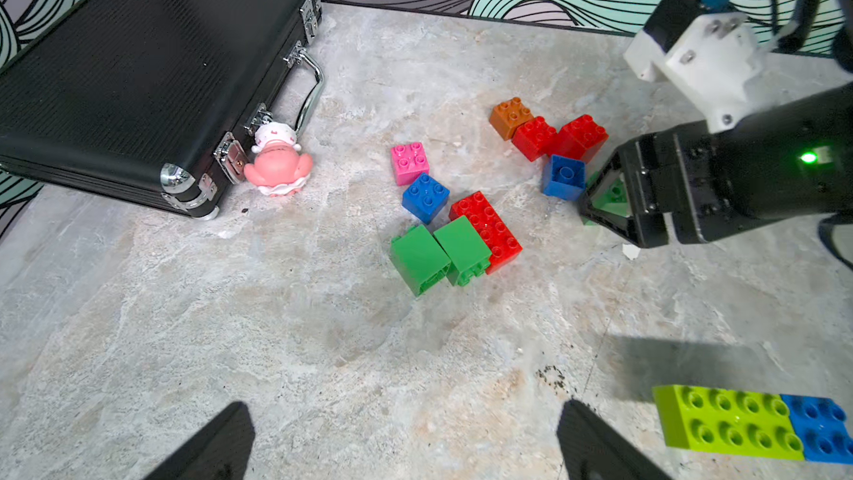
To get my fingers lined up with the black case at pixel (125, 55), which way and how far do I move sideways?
left 256 mm
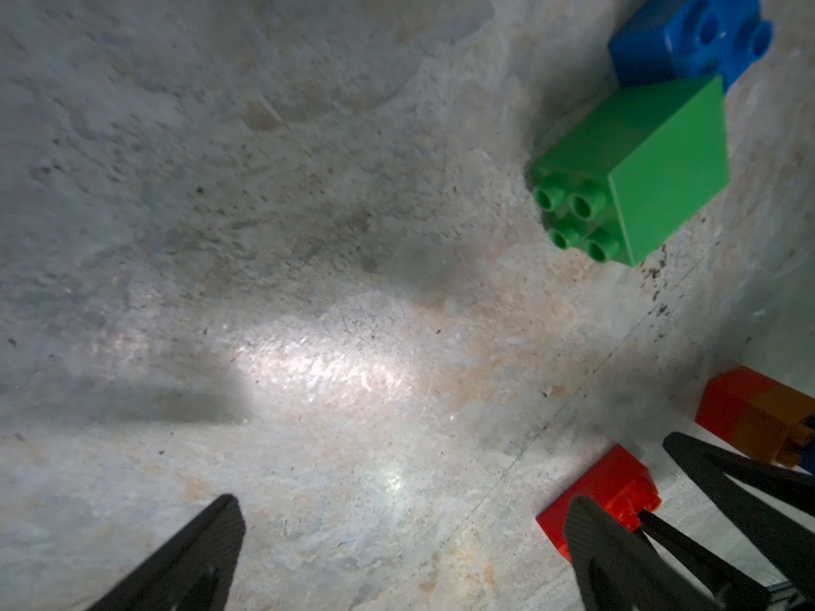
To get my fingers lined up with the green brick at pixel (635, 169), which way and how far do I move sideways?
right 62 mm
